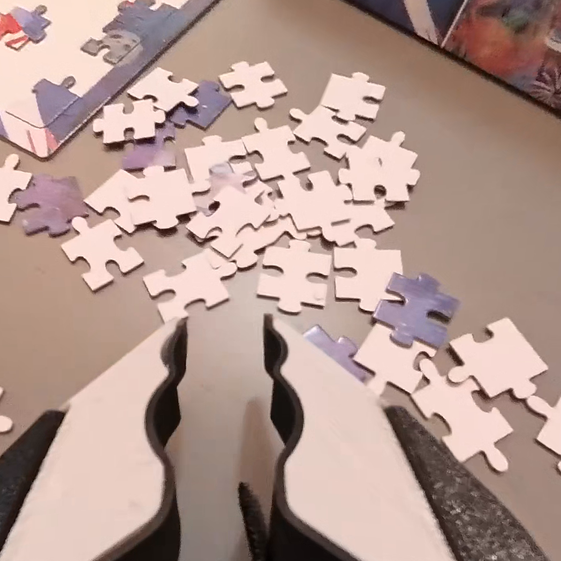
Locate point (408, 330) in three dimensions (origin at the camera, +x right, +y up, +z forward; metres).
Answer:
(0.054, -0.024, 0.193)

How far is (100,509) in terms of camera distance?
0.06 meters

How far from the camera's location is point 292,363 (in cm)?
10.7

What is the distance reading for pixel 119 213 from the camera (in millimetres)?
216

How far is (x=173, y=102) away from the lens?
0.841 ft

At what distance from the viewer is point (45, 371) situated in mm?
166

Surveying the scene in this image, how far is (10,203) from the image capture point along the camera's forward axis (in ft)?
0.69

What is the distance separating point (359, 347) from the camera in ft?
0.62

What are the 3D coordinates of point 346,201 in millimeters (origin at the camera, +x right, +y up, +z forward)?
(31, 35, 230)

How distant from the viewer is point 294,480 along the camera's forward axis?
7.2cm

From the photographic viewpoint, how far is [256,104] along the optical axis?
26.6 centimetres
